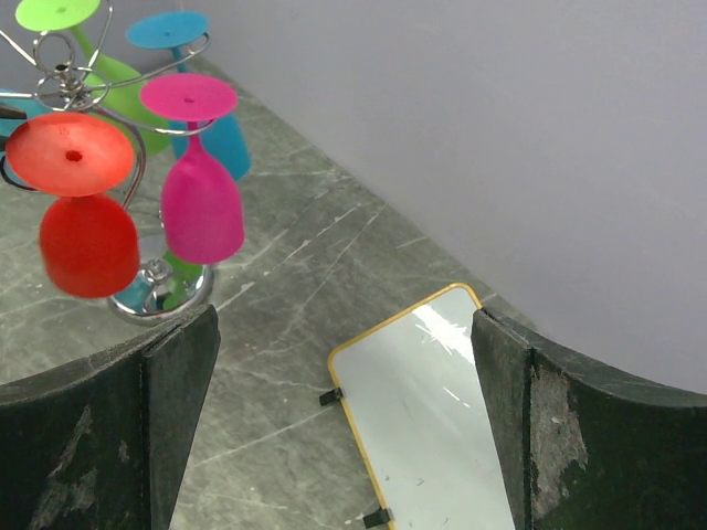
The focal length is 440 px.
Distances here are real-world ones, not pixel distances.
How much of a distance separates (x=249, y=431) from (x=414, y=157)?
1.470 feet

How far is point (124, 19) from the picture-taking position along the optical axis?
31.12 inches

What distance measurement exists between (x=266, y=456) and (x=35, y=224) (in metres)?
0.49

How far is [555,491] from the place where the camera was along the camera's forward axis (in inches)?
3.52

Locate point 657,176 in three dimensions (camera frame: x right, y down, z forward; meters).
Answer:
(0.296, -0.086, 0.430)

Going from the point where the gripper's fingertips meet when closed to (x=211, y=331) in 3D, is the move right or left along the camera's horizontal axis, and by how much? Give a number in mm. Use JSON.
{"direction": "left", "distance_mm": 45}

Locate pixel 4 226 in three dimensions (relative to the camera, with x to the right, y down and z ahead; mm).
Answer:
(-528, -52, 636)

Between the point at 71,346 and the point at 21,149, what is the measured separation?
357 millimetres

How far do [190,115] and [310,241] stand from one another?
37.6 cm

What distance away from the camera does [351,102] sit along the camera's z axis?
687mm

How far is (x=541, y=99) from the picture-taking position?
0.47 m

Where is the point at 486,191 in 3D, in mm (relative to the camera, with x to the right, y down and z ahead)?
(173, -98, 603)

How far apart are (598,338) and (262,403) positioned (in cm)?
47.1

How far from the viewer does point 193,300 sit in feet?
1.99

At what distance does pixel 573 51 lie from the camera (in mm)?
421

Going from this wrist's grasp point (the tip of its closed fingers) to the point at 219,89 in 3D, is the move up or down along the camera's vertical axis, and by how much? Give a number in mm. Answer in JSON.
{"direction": "up", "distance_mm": 165}

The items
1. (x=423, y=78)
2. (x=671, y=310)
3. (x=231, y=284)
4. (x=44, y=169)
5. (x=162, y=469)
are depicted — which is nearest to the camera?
(x=162, y=469)

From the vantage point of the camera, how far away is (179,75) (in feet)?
1.22

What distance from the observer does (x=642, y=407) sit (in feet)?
0.21

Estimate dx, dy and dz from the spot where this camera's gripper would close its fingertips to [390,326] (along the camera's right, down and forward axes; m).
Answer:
(0.040, 0.065, 0.404)

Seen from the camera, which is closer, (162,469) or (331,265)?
(162,469)

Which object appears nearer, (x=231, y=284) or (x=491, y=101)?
(x=491, y=101)

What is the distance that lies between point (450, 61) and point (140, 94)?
1.161ft

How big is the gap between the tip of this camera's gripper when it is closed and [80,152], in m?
0.27

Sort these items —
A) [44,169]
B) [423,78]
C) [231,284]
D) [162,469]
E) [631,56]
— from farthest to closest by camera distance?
[231,284] → [423,78] → [631,56] → [44,169] → [162,469]

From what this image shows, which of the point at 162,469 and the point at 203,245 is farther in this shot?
the point at 203,245

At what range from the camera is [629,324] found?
0.56 metres
